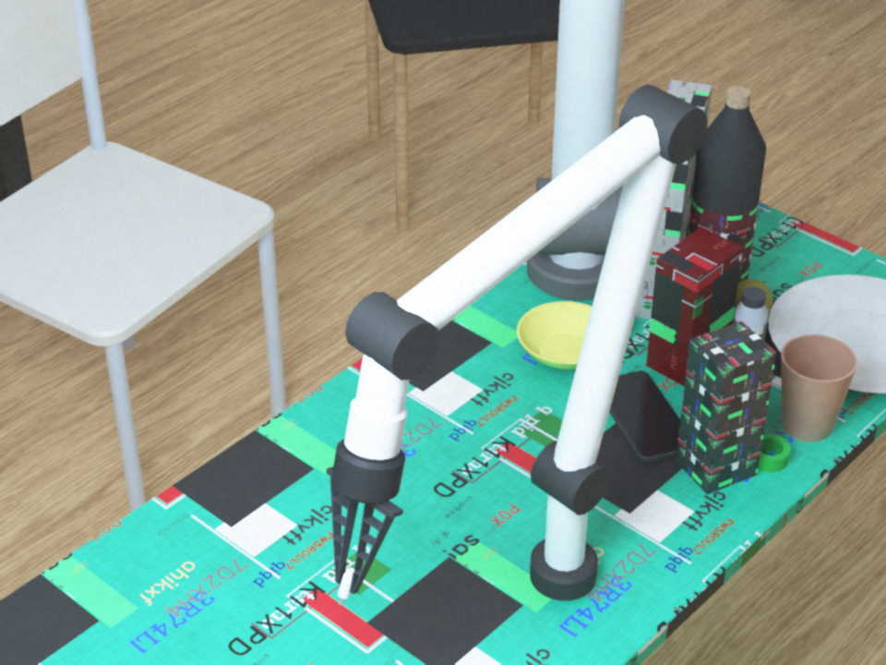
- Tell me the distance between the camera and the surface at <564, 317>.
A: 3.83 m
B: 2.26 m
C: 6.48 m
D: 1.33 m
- B
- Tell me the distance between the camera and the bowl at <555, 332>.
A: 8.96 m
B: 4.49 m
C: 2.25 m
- C
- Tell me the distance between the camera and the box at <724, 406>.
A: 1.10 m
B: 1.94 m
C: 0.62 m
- B
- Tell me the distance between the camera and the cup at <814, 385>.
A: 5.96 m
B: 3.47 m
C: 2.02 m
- C
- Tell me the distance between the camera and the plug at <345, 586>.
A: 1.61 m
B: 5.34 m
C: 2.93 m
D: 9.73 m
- A
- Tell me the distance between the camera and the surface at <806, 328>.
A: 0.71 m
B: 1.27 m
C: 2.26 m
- C
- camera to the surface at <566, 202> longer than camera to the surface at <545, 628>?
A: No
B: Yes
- A
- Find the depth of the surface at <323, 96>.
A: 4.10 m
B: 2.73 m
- A
